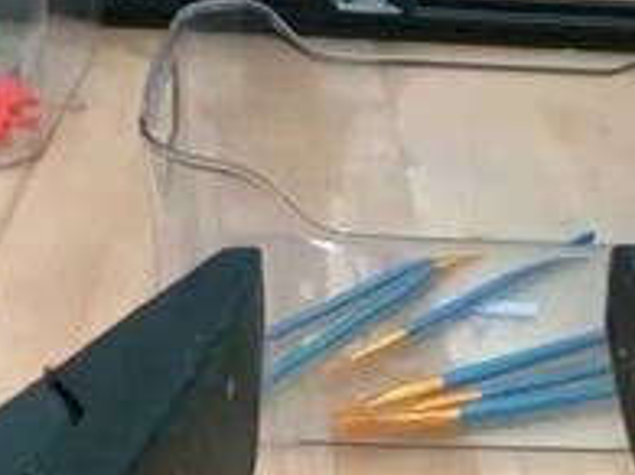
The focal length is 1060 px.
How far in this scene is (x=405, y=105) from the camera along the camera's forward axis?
2.125 feet

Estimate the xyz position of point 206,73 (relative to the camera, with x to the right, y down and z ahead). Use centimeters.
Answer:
(-7.2, -10.8, 68.0)

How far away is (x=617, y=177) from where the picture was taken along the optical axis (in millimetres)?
570

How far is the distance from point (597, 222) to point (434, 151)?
10.7 centimetres

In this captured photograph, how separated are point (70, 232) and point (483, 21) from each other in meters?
0.384

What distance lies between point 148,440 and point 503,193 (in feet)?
1.615

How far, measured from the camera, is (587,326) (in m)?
0.354

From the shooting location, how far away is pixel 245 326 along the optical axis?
0.092m

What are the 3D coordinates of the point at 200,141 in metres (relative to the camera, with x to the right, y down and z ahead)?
(-0.065, -0.054, 0.584)

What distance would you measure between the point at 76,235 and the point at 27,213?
33 millimetres

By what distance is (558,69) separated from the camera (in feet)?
2.372

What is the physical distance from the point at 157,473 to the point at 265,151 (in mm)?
512

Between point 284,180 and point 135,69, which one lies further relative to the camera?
point 135,69

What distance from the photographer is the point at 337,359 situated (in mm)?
349

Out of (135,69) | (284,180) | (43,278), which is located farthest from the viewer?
(135,69)

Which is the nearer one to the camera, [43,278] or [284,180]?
[43,278]

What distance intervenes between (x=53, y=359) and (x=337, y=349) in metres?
0.115

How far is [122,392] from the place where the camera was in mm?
74

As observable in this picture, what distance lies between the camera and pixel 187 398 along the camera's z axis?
0.244ft

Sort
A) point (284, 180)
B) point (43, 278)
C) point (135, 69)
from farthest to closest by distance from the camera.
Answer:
point (135, 69), point (284, 180), point (43, 278)

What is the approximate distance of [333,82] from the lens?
68.2 cm

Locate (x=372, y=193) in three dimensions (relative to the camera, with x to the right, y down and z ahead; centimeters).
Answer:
(2.8, -2.4, 53.9)
